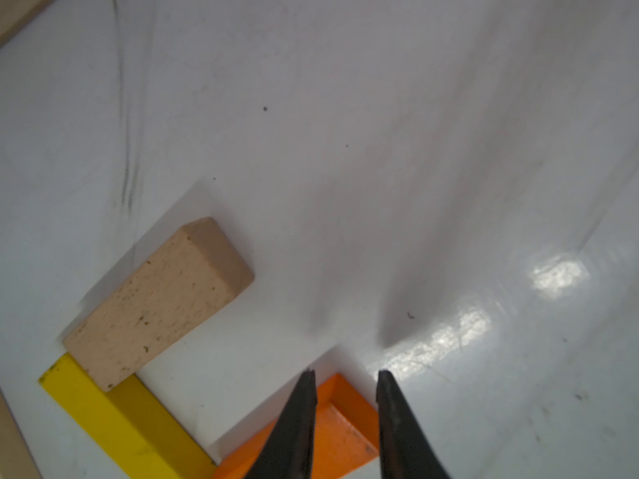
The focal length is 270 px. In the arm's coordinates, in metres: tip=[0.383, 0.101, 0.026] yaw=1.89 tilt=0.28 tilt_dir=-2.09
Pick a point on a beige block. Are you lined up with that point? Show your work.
Beige block: at (194, 275)
Where the gripper would land: (353, 358)
Offset right in the image: about -0.052 m
Offset up in the image: about 0.036 m
Image right, in the arm's axes = (cos(yaw), sin(yaw)) = (cos(1.89), sin(1.89)) = (-0.314, 0.949)
Image up, in the arm's axes = (-sin(yaw), cos(yaw)) = (-0.949, -0.314)
Move = offset right * image right + offset up * image up = -0.052 * (-0.314, 0.949) + 0.036 * (-0.949, -0.314) = (-0.018, -0.061) m
Target = tip + move = (0.383, 0.101) + (-0.018, -0.061) = (0.365, 0.040) m
Length of the move = sqrt((-0.018)^2 + (-0.061)^2) = 0.064 m
Lined up (within 0.02 m)? 0.064 >= 0.02, so no
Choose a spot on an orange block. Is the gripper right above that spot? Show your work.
Orange block: at (346, 418)
Where the gripper would land: (353, 358)
Offset right in the image: about 0.000 m
Offset up in the image: about -0.014 m
Image right, in the arm's axes = (cos(yaw), sin(yaw)) = (cos(1.89), sin(1.89)) = (-0.314, 0.949)
Image up, in the arm's axes = (-sin(yaw), cos(yaw)) = (-0.949, -0.314)
Move = offset right * image right + offset up * image up = 0.000 * (-0.314, 0.949) + (-0.014) * (-0.949, -0.314) = (0.013, 0.004) m
Target = tip + move = (0.383, 0.101) + (0.013, 0.004) = (0.396, 0.105) m
Length of the move = sqrt(0.013^2 + 0.004^2) = 0.014 m
Lined up (within 0.02 m)? 0.014 < 0.02, so yes
